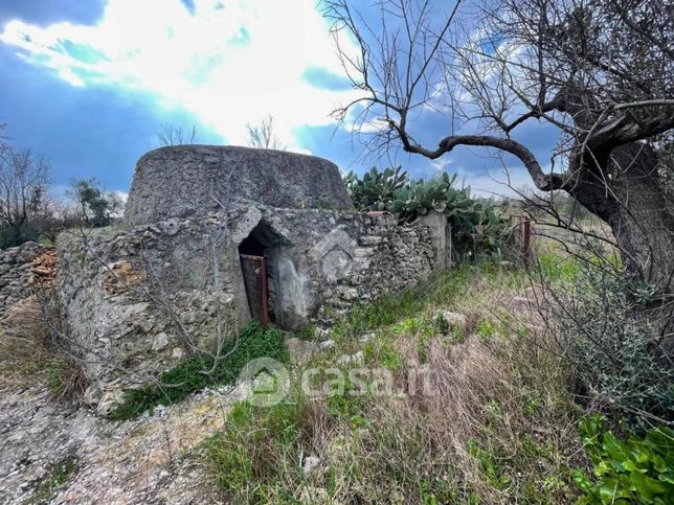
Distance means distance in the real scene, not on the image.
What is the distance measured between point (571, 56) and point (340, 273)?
358cm

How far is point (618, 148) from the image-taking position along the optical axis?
2.48 m

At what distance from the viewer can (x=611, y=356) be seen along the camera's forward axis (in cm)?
203

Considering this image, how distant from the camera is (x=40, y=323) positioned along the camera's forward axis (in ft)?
16.5

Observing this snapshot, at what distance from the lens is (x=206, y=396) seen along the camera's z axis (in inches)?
137

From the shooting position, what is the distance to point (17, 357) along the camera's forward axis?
482 cm

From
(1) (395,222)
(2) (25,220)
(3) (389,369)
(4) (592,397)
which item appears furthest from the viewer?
(2) (25,220)

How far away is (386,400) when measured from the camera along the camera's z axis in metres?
2.46

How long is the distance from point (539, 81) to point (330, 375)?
2950mm

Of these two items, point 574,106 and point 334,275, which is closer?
point 574,106

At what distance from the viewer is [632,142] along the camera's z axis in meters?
2.39

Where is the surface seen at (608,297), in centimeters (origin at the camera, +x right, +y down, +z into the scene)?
(186, 31, 225)

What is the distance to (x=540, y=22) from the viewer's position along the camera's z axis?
2.43 meters

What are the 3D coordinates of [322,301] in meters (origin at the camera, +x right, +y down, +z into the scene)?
(-0.21, 0.73, 4.86)

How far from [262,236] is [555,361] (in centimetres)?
377

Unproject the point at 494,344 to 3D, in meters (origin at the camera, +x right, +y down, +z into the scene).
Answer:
(1.42, 0.83, 2.97)

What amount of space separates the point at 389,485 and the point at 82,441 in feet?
10.1

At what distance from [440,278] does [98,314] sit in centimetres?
504

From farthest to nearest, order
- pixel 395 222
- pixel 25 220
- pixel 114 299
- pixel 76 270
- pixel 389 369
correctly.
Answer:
pixel 25 220, pixel 395 222, pixel 76 270, pixel 114 299, pixel 389 369

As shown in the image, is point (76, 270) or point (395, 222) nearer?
point (76, 270)

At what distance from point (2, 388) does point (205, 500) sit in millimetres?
4214

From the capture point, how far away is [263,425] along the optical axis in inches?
97.6

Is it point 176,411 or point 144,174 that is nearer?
point 176,411
